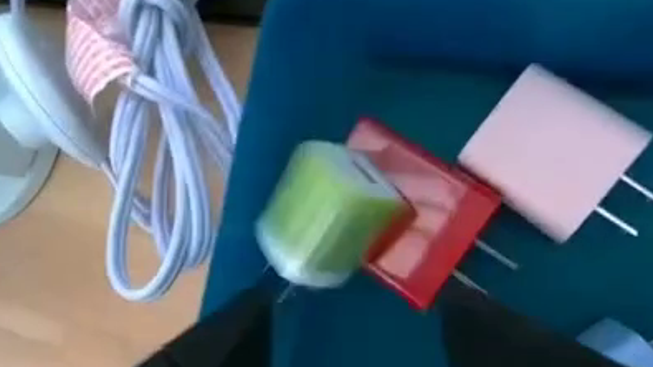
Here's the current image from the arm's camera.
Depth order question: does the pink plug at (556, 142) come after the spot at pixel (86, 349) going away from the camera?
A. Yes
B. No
B
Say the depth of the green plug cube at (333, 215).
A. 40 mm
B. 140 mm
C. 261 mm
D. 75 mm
B
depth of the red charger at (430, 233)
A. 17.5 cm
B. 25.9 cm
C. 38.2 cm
A
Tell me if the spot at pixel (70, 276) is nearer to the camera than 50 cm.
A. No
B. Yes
B
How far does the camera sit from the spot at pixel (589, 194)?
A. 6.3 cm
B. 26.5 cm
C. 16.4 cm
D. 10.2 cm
C
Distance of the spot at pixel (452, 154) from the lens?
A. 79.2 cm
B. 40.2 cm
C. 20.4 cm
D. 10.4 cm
C
